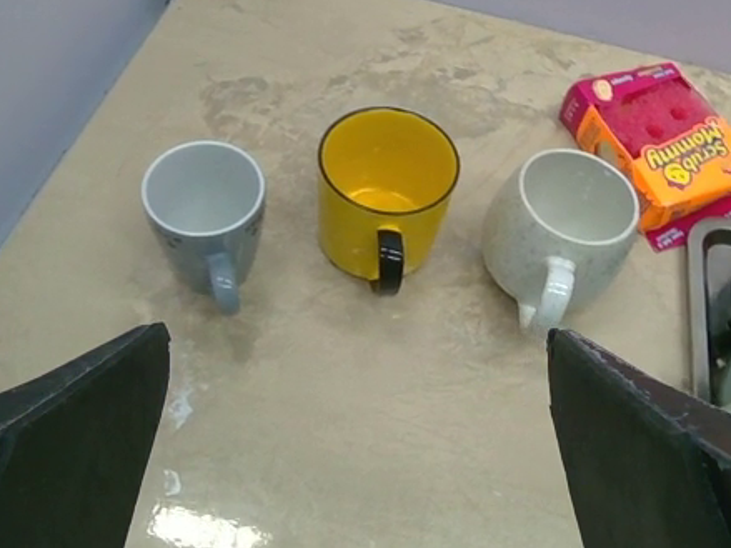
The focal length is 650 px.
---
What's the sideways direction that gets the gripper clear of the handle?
Left.

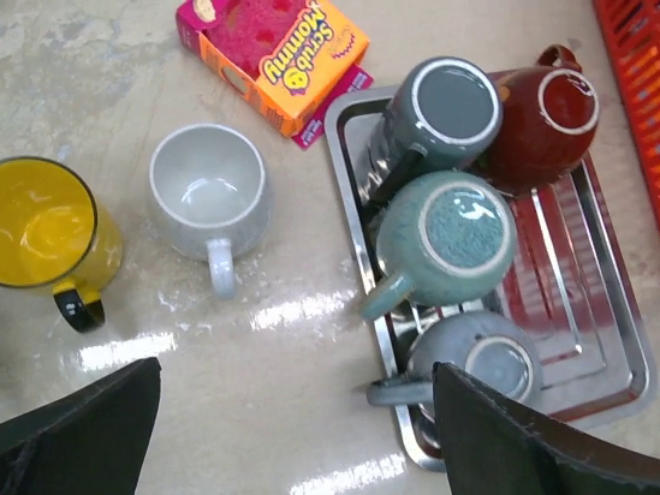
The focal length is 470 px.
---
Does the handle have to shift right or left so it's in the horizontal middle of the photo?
Right.

